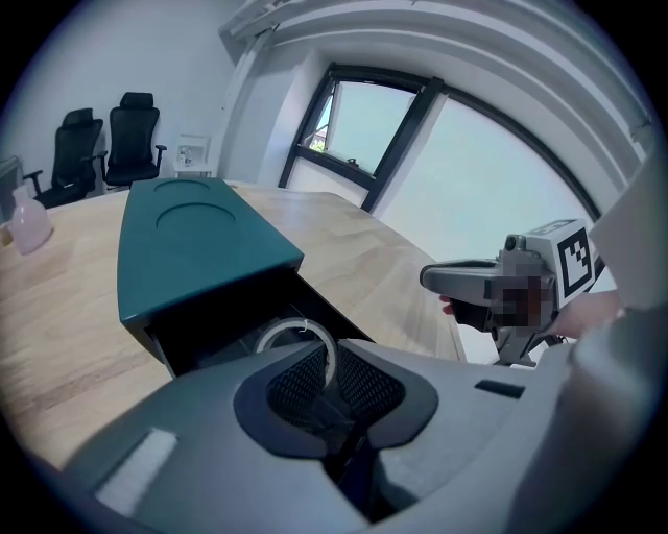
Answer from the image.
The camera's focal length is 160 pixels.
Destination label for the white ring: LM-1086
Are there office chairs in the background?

Yes, there are.

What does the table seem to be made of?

The table seems to be made of light-coloured wood.

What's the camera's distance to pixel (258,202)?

38.0 centimetres

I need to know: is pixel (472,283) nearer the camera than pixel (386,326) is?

yes

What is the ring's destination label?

LM-1086

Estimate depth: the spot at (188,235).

11.0 centimetres

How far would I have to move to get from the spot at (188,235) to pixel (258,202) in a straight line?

31.2 centimetres

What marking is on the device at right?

It has a black and white square marker pattern.

